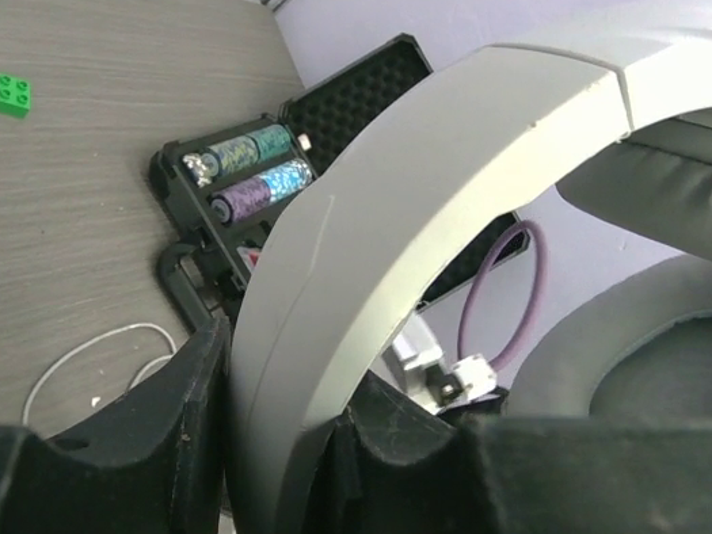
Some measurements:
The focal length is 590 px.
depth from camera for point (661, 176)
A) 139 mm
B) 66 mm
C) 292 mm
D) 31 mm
A) 139 mm

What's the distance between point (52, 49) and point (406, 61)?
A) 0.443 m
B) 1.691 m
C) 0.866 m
A) 0.443 m

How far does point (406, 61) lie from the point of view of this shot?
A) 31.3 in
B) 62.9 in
A) 31.3 in

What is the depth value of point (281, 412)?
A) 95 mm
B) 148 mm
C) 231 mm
A) 95 mm

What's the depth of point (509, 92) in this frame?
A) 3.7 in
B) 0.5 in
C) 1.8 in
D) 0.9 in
A) 3.7 in

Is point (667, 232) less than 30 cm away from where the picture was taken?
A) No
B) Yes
B) Yes

